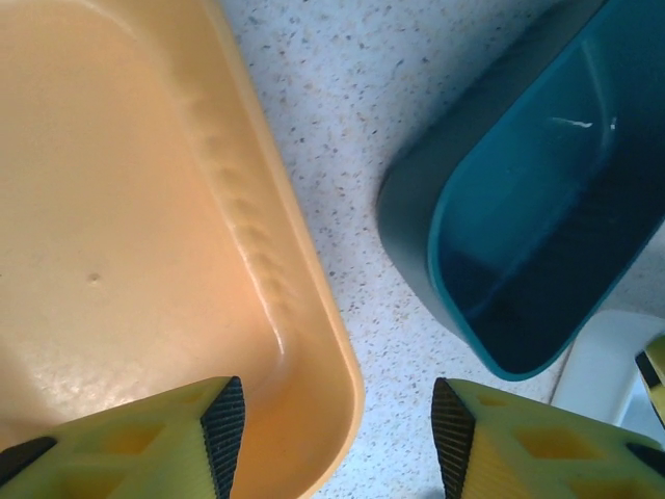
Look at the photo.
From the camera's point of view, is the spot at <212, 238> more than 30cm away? No
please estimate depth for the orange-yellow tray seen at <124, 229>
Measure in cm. 18.0
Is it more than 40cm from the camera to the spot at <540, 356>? No
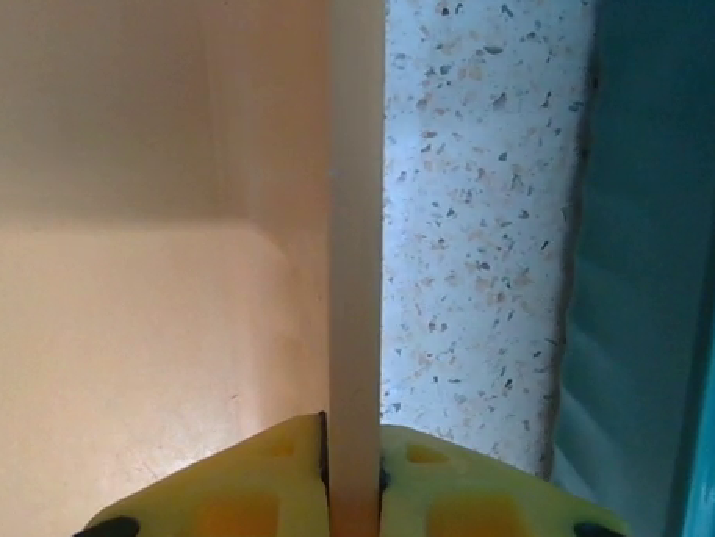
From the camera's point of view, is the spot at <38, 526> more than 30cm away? No
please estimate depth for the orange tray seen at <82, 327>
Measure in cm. 12.7
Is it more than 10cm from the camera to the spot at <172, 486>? No
